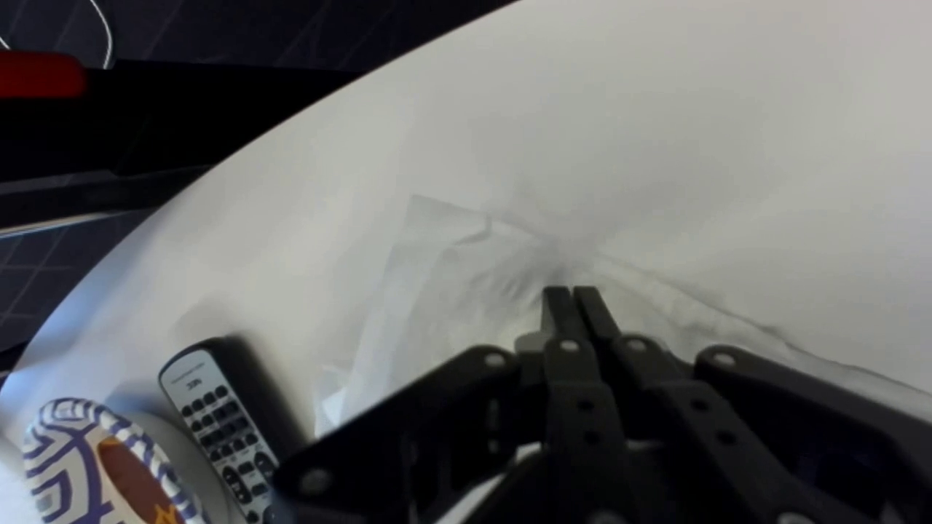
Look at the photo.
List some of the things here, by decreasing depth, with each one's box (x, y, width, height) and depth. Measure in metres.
1. blue and white patterned bowl: [23, 398, 187, 126]; 0.322 m
2. red object: [0, 51, 87, 48]; 0.250 m
3. grey remote control: [159, 337, 147, 187]; 0.247 m
4. white plastic bag: [318, 197, 614, 234]; 0.203 m

